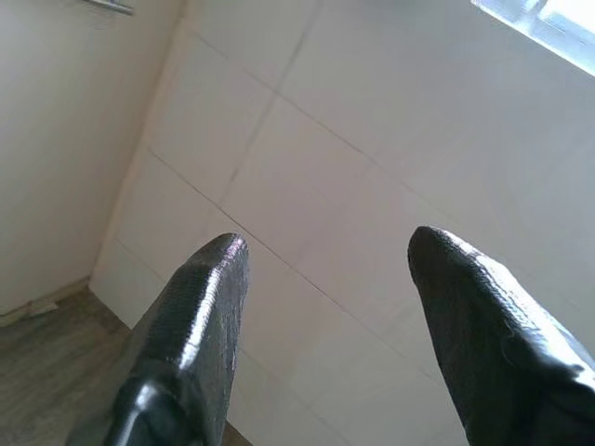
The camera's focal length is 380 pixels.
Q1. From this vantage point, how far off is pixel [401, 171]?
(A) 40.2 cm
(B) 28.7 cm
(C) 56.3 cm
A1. (C) 56.3 cm

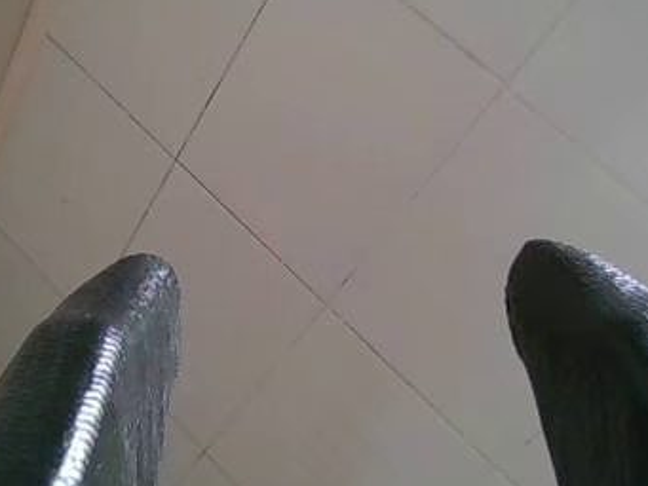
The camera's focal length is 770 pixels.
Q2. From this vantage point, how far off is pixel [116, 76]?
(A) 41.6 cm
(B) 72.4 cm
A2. (B) 72.4 cm

